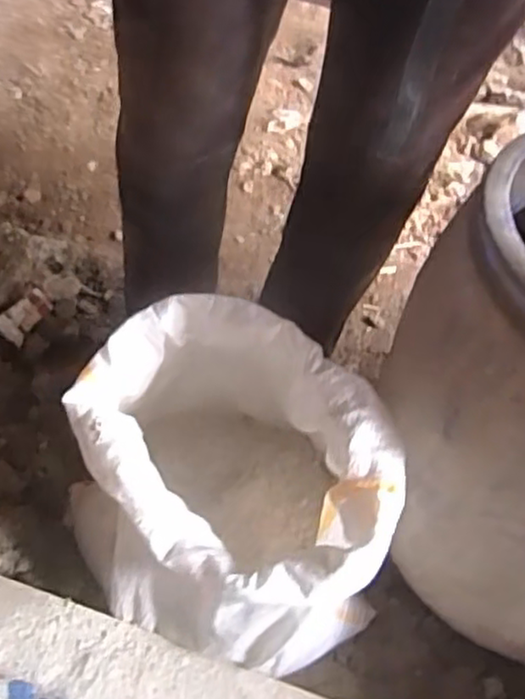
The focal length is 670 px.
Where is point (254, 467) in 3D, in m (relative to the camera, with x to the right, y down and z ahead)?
(-0.011, 0.117, 0.694)

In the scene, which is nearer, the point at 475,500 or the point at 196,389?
the point at 475,500

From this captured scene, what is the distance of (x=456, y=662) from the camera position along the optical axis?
80.9 cm

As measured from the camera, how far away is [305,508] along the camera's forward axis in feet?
2.276

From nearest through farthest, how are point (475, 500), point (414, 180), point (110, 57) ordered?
point (475, 500)
point (414, 180)
point (110, 57)

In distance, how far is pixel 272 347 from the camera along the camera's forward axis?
608 mm

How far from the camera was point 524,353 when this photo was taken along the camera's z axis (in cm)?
48.3

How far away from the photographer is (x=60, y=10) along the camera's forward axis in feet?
4.923

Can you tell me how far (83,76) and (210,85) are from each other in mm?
924

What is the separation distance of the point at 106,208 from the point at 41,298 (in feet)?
0.936

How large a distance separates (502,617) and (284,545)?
200 mm

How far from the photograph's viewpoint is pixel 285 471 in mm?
698

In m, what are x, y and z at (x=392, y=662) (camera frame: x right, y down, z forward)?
(0.141, 0.351, 0.811)

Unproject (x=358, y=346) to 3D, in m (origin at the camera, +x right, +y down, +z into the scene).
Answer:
(0.145, -0.007, 1.081)

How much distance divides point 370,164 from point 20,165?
33.48 inches

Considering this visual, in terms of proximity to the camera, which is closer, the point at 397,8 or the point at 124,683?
the point at 397,8

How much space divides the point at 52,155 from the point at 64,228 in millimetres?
232

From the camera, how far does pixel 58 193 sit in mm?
1196

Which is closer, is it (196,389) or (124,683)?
(124,683)

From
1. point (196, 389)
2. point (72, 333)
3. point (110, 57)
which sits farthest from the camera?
point (110, 57)

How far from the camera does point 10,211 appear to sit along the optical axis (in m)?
1.145

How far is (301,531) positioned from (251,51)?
46.2 cm

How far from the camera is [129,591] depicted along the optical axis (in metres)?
0.639
